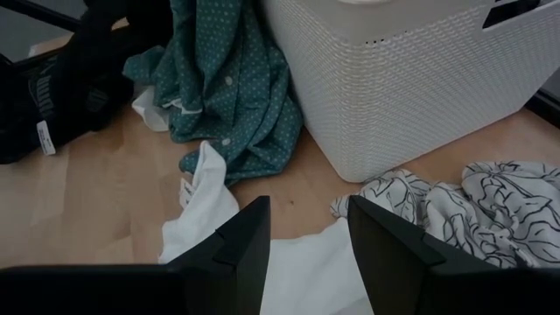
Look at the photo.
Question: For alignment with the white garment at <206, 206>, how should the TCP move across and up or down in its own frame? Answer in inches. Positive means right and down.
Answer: (-3.6, 3.6)

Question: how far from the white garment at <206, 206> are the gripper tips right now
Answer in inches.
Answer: 8.2

